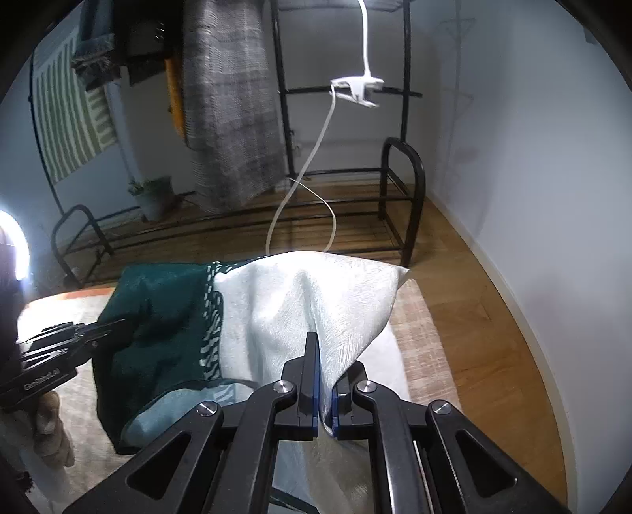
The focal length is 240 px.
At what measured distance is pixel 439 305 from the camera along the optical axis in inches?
26.92

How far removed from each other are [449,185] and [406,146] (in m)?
0.585

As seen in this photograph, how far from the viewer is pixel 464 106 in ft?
2.495

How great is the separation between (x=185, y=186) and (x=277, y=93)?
930 millimetres

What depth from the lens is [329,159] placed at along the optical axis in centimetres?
120.7

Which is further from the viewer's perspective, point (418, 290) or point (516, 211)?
point (516, 211)

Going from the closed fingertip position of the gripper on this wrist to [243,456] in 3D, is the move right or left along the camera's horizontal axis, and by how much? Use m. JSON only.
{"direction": "left", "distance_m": 0.020}

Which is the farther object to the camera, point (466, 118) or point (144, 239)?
point (144, 239)

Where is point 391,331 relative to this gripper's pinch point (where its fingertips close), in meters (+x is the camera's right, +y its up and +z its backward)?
(0.076, -0.027, -0.116)

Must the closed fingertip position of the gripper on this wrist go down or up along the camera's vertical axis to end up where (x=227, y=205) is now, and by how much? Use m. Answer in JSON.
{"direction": "up", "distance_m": 0.182}

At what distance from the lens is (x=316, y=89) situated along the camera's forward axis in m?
0.493

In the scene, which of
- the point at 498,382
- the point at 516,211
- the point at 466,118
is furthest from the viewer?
the point at 466,118

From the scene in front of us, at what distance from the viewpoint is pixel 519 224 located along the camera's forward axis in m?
0.616

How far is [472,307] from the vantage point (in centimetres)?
66.5

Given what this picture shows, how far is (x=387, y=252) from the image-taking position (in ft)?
2.872

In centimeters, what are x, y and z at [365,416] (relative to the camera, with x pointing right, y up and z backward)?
(1.5, -4.7, -6.7)

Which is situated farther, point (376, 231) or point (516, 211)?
point (376, 231)

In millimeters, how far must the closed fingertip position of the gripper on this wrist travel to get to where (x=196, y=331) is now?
135

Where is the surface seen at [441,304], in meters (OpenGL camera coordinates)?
(0.385, -0.103, -0.686)

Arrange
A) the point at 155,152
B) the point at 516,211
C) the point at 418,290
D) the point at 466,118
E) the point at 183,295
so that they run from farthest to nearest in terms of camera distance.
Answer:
the point at 155,152 > the point at 466,118 > the point at 516,211 > the point at 418,290 > the point at 183,295

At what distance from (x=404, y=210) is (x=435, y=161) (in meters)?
0.408

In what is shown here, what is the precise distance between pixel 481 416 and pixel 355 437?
2.045ft

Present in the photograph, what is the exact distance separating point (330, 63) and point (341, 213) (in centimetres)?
75.1

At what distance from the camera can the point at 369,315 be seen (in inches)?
4.16

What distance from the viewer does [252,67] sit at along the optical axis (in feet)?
1.223

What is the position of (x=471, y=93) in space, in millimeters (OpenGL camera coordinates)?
(669, 779, -681)

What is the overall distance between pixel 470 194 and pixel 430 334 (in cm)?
92.5
